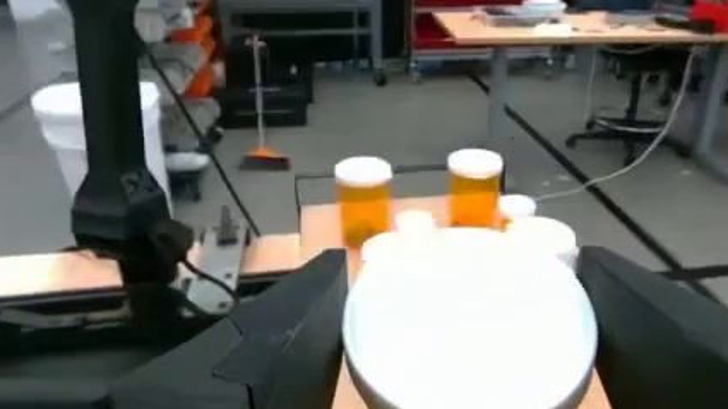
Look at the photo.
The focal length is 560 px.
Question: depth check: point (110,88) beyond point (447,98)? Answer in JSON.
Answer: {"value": false}

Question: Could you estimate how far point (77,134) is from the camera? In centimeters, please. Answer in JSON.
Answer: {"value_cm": 217.1}

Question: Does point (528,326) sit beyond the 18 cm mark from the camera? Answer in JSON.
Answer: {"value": false}

